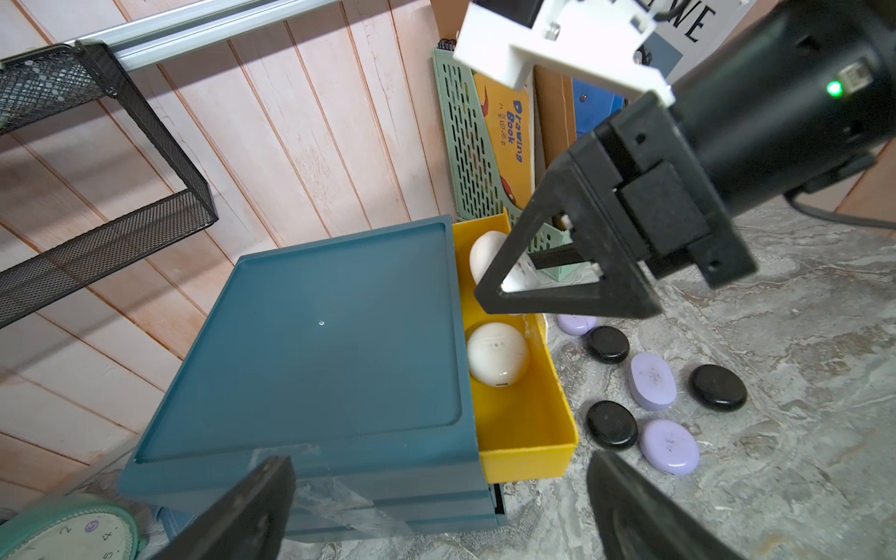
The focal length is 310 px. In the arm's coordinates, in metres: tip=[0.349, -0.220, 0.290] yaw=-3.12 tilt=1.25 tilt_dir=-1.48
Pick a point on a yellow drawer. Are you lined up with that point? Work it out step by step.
Yellow drawer: pixel (518, 456)
Where the gripper would land if it went straight down: (467, 508)
Gap right in the image ≈ 0.025 m
Gap up in the image ≈ 0.025 m
Image right, in the arm's axes = (cos(yaw), sin(yaw)) = (cos(-3.12), sin(-3.12)) = (-1.000, -0.022)
Image up, in the arm's axes = (-sin(yaw), cos(yaw)) = (0.022, -1.000)
Move = gap right * image right + gap up * image up = 0.025 * (-1.000, -0.022) + 0.025 * (0.022, -1.000) = (-0.024, -0.026) m
New position = tip + move = (0.349, -0.220) + (-0.024, -0.026) = (0.325, -0.246) m
Length of the move = sqrt((-0.024)^2 + (-0.026)^2) = 0.035 m
Lined up (within 0.02 m)? 0.035 >= 0.02, so no
